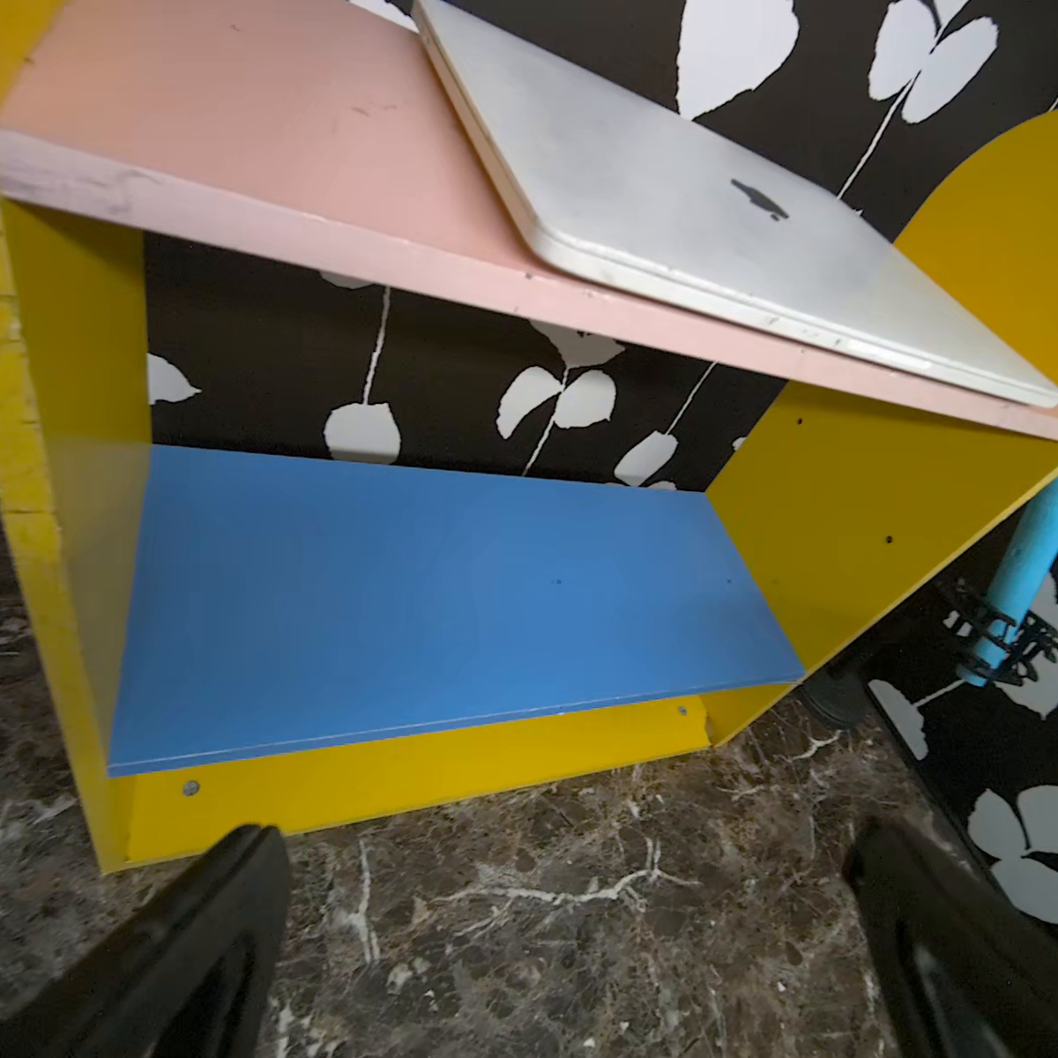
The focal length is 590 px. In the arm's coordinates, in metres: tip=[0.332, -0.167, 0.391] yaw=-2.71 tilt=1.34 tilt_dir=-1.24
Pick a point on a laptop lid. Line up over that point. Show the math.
Laptop lid: pixel (655, 182)
Spot straight below the gripper: below the image
Gap right in the image ≈ 0.013 m
Gap up in the image ≈ 0.202 m
Image right, in the arm's axes = (cos(yaw), sin(yaw)) = (cos(-2.71), sin(-2.71)) = (-0.908, -0.418)
Image up, in the arm's axes = (-sin(yaw), cos(yaw)) = (0.418, -0.908)
Move = gap right * image right + gap up * image up = 0.013 * (-0.908, -0.418) + 0.202 * (0.418, -0.908) = (0.073, -0.189) m
Target = tip + move = (0.332, -0.167) + (0.073, -0.189) = (0.405, -0.356) m
Distance to move = sqrt(0.073^2 + (-0.189)^2) = 0.203 m
Lined up before the move (within 0.02 m)? 0.203 >= 0.02, so no
